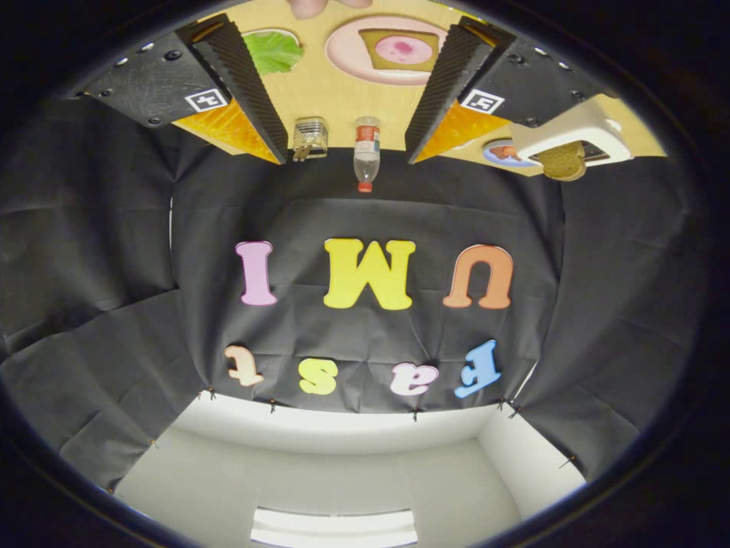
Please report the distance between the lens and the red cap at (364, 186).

525 mm

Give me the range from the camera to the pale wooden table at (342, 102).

404 mm

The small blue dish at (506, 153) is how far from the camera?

559 mm

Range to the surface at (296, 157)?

455 mm

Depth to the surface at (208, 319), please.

935 mm

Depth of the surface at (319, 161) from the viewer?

846 mm

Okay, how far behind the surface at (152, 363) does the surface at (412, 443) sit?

834 mm

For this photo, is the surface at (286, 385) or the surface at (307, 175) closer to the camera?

The surface at (307, 175)

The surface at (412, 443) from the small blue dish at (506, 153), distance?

2213 mm

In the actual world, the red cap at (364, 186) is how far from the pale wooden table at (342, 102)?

239 mm

